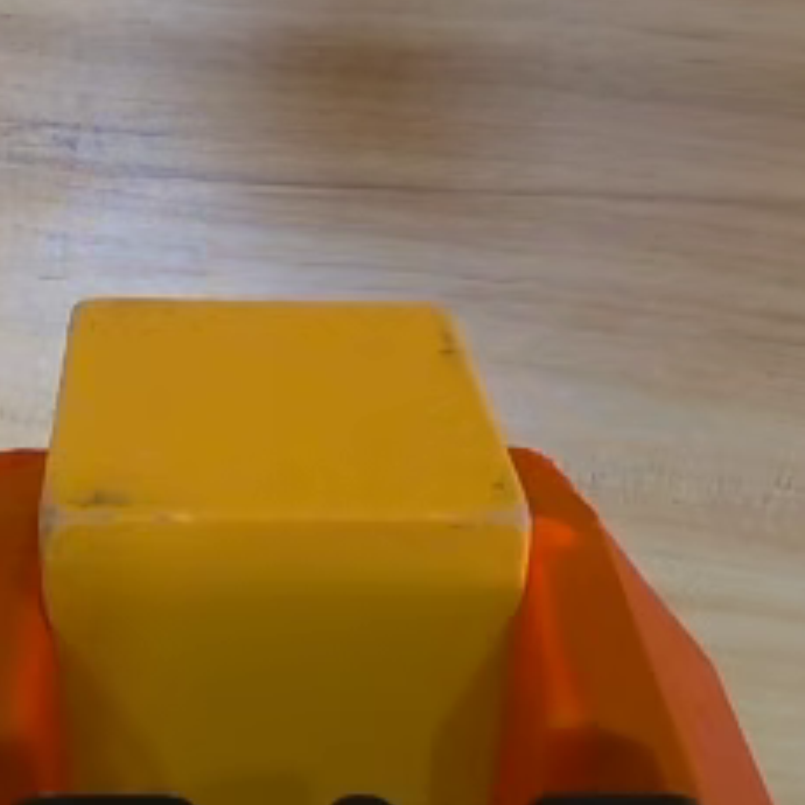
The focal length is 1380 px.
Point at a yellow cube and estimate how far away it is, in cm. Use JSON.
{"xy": [281, 488], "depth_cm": 11.5}
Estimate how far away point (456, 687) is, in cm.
11.9
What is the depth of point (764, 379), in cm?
25.7
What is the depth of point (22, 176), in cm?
25.5
